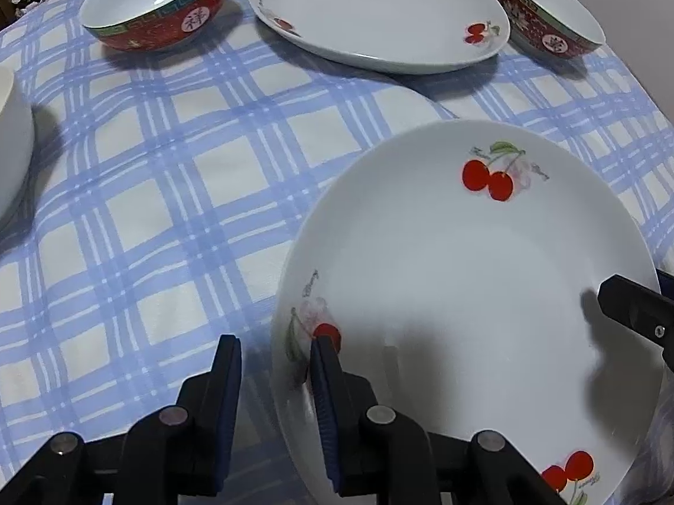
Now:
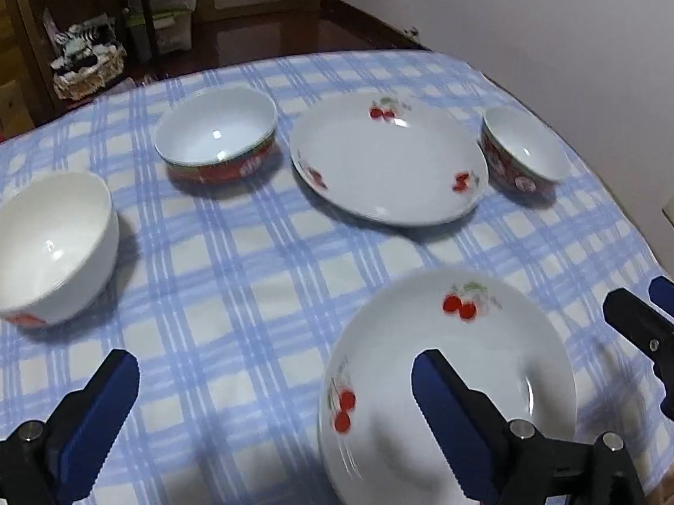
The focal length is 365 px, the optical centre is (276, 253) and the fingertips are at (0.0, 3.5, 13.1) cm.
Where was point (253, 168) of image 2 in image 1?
[200, 20]
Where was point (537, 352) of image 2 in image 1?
[598, 240]
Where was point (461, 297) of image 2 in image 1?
[489, 164]
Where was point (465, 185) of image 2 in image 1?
[481, 36]
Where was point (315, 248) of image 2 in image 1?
[284, 103]
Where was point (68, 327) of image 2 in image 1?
out of view
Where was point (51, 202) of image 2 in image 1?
out of view
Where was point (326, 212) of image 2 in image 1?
[301, 63]
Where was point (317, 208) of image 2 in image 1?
[288, 60]
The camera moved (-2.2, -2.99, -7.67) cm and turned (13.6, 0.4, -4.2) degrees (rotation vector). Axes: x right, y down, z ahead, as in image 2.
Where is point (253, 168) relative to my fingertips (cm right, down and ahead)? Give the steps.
Same point in image 1: (200, 20)
Lens distortion: too large to triangulate
Depth ≈ 30.4 cm
Right of the camera = (x − centre x) × depth ÷ focal length = (253 − 276) × 30.4 ÷ 365 = -1.9 cm
Down from the camera = (y − centre y) × depth ÷ focal length = (168 − 253) × 30.4 ÷ 365 = -7.1 cm
From the fingertips = (right, down, depth) − fingertips = (-1.9, -7.1, 30.4) − (0.0, 3.5, 13.1) = (-1.9, -10.6, 17.3) cm
Between the fingers? no
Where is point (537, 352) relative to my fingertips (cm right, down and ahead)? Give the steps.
Same point in image 1: (598, 240)
Lens distortion: too large to triangulate
Depth ≈ 20.9 cm
Right of the camera ≈ 19.0 cm
Down from the camera ≈ 7.2 cm
From the fingertips = (right, down, depth) − fingertips = (19.0, 7.2, 20.9) − (0.0, 3.5, 13.1) = (19.0, 3.7, 7.8) cm
Between the fingers? no
